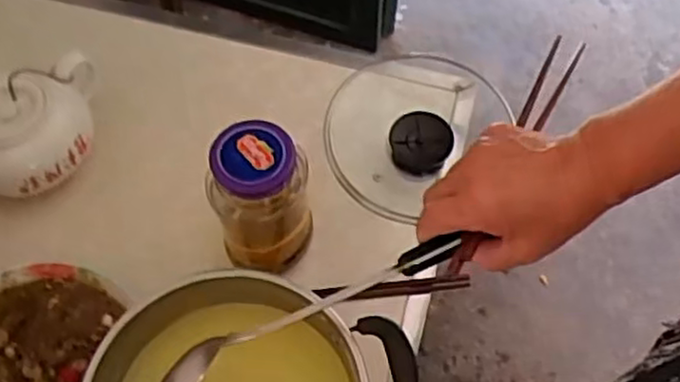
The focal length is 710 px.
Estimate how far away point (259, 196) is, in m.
0.639
